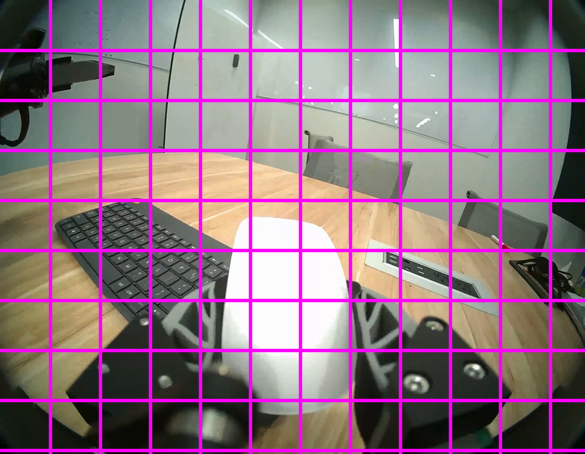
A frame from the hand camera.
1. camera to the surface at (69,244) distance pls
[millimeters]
212
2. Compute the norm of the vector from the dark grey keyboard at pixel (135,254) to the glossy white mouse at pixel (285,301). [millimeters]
211
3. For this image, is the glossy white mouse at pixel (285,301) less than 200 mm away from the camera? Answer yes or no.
yes
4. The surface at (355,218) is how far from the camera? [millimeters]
574
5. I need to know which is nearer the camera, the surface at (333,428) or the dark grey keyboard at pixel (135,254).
surface at (333,428)
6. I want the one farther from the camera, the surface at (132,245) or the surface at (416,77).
surface at (416,77)
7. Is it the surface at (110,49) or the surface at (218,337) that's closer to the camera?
surface at (218,337)
